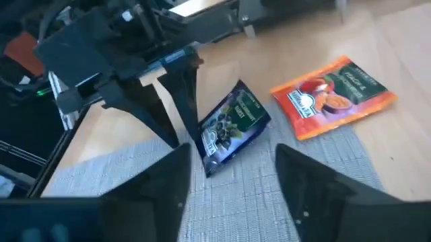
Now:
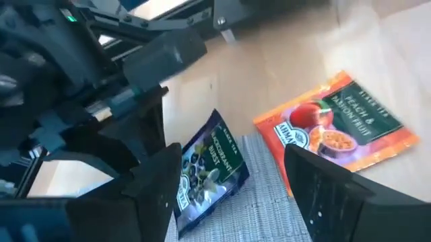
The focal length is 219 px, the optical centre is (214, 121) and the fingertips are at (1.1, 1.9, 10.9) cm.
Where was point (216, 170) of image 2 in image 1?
[241, 123]
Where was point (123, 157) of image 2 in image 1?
[162, 115]
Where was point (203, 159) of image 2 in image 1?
[229, 116]
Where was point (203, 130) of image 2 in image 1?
[228, 97]
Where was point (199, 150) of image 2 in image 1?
[225, 111]
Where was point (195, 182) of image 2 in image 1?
[223, 133]
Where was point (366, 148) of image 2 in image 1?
[358, 106]
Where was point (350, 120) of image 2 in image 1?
[348, 88]
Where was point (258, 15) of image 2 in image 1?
[275, 15]
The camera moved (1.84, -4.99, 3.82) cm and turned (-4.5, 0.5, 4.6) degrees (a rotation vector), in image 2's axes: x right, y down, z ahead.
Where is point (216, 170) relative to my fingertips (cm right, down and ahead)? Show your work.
In image 1: (241, 123)
Lens distortion: small
Corrected for the turn = (241, 123) rotated by (4.5, -0.5, -4.6) degrees = (239, 104)
Disparity in y = 104 - 170 = -66 px
Pixels from centre = 104 - 121 = -17 px
Depth = (focal length · move down - pixels from centre · move ahead) / disparity = (219 · (-4.99) - (-17) · 3.82) / (-66) = (-1092.81 - (-64.94)) / (-66) = -1027.87 / (-66) = 15.6 cm
Right of the camera = (x - centre x) · depth / focal length = (216 - 214) · 15.6 / 219 = 0.1 cm
Down from the camera = (y - centre y) · depth / focal length = (170 - 121) · 15.6 / 219 = 3.5 cm
From the fingertips = (right, down, depth) - fingertips = (0.1, 3.5, 15.6) - (1.1, 1.9, 10.9) = (-1.0, 1.6, 4.7) cm
Between the fingers? no
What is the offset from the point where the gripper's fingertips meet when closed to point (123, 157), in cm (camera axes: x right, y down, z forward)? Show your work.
In image 1: (162, 115)
Lens distortion: small
Corrected for the turn = (162, 115) rotated by (4.5, -0.5, -4.6) degrees = (159, 102)
Disparity in y = 102 - 157 = -55 px
Pixels from centre = 102 - 121 = -19 px
Depth = (focal length · move down - pixels from centre · move ahead) / disparity = (219 · (-4.99) - (-19) · 3.82) / (-55) = (-1092.81 - (-72.58)) / (-55) = -1020.23 / (-55) = 18.5 cm
Right of the camera = (x - centre x) · depth / focal length = (123 - 214) · 18.5 / 219 = -7.7 cm
Down from the camera = (y - centre y) · depth / focal length = (157 - 121) · 18.5 / 219 = 3.0 cm
From the fingertips = (right, down, depth) - fingertips = (-7.7, 3.0, 18.5) - (1.1, 1.9, 10.9) = (-8.8, 1.1, 7.6) cm
Between the fingers? no
